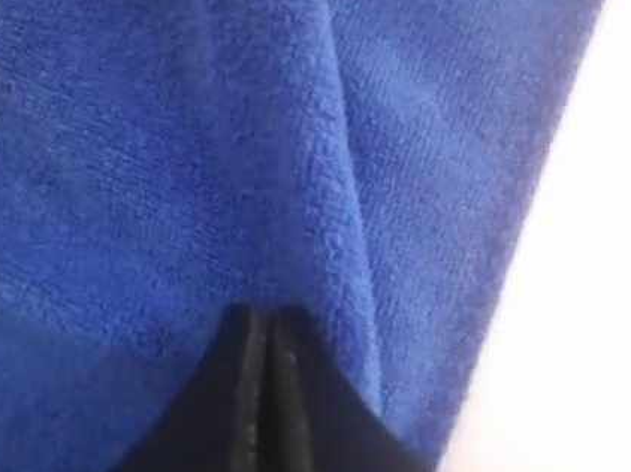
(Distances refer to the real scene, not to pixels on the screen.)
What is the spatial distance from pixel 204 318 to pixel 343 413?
0.127ft

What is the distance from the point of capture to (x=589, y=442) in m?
0.13

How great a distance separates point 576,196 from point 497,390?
0.115 feet

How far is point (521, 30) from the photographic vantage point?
0.424ft

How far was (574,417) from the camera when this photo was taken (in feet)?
0.41

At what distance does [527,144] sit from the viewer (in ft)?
0.42

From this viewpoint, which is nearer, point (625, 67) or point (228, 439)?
point (228, 439)

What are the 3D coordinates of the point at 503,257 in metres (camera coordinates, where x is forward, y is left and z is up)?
(0.126, -0.031, -0.003)

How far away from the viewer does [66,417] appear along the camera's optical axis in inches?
4.63

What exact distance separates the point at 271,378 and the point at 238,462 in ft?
0.07

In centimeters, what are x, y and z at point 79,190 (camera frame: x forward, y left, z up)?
(11.8, 3.8, 0.7)

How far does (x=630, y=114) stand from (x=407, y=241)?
0.04 m

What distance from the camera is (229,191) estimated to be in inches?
4.77

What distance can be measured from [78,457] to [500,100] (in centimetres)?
9.0

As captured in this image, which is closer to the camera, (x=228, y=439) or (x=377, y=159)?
(x=228, y=439)

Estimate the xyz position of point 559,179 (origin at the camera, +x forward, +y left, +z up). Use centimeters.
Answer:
(12.8, -4.1, 1.0)

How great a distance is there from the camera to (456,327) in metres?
0.12

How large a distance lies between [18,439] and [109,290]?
1.06 inches

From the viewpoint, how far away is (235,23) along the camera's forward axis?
11.9cm

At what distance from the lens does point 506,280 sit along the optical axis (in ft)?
0.42

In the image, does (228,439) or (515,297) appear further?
(515,297)
